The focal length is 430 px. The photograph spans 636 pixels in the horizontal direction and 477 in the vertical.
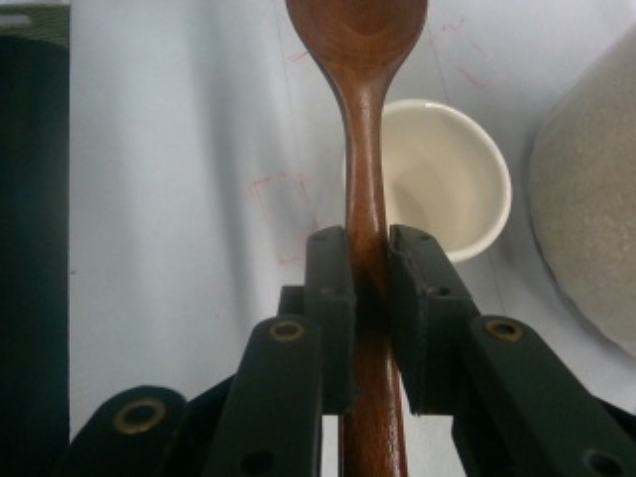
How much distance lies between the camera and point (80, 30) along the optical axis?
0.223m

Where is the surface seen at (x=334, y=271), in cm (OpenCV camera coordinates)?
(0.3, 0.6, 8.2)

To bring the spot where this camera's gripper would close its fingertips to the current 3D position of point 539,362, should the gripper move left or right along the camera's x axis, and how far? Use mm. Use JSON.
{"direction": "right", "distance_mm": 20}

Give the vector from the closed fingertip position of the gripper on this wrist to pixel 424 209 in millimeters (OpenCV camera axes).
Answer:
(39, -20, 92)

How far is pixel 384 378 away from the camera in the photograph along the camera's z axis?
0.293 ft

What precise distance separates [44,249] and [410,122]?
0.765ft

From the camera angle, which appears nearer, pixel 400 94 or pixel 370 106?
pixel 370 106

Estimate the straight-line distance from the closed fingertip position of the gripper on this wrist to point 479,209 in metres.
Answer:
0.074

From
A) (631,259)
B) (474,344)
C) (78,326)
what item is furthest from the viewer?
(78,326)

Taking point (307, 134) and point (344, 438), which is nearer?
point (344, 438)

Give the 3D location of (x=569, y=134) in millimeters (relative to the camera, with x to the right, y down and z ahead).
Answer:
(112, -46, 188)

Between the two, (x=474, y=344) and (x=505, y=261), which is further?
(x=505, y=261)

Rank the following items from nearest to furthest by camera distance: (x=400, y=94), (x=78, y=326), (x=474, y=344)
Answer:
(x=474, y=344), (x=78, y=326), (x=400, y=94)

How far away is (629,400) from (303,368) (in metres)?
0.228

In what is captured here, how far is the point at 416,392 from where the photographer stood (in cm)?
7.7

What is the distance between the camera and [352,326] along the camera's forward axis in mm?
74

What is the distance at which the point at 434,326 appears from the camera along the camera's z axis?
0.072m

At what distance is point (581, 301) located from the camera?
19.6 centimetres

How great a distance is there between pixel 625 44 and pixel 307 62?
14.9 cm

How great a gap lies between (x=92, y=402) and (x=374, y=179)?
15.4 centimetres

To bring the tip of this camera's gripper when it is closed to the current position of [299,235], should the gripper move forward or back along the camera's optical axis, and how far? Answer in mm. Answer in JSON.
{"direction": "forward", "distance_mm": 99}

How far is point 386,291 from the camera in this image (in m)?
0.094

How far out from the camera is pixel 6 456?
9.61 inches

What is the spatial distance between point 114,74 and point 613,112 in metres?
0.226

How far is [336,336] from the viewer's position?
2.92 inches

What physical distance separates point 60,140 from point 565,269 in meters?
0.310

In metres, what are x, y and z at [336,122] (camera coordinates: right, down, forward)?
(0.010, -0.063, 0.232)
